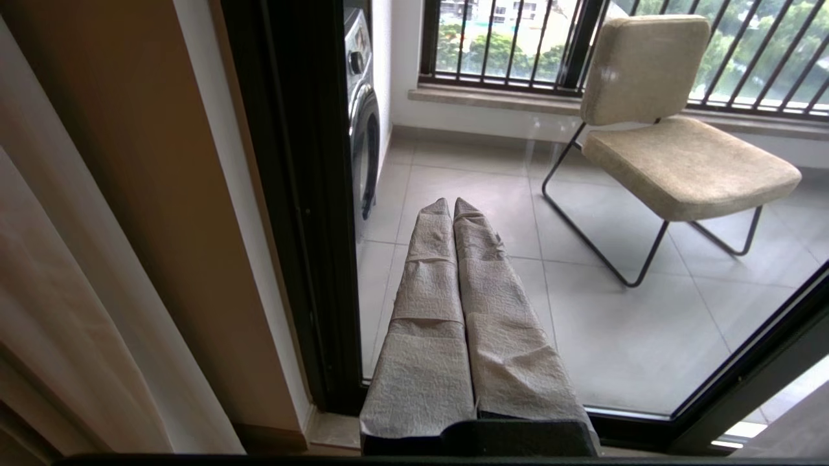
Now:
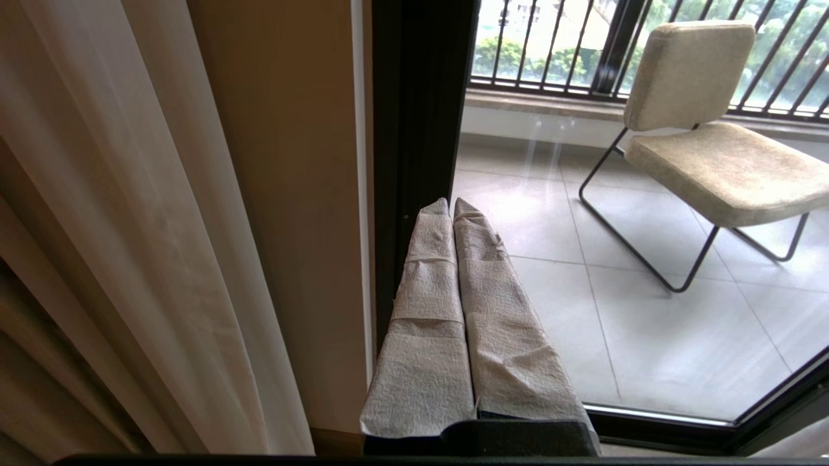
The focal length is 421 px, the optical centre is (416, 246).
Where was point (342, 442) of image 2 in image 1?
[278, 439]
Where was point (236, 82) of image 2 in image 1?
[76, 75]
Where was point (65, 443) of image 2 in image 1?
out of view
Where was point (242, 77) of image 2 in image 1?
[81, 70]
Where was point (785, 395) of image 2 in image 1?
[712, 387]
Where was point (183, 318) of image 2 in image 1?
[47, 313]
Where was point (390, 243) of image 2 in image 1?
[290, 237]
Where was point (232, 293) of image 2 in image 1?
[102, 288]
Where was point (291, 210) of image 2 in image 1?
[165, 204]
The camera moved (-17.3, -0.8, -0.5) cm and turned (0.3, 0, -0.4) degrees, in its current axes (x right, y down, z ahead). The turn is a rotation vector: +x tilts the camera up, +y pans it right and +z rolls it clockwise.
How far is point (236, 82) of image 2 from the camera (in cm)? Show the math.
In image 1: (76, 75)
Lens distortion: too large to triangulate
Estimated depth ~ 45.5 cm
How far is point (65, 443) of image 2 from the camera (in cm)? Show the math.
In image 1: out of view, so can't triangulate
Estimated depth ~ 68.4 cm
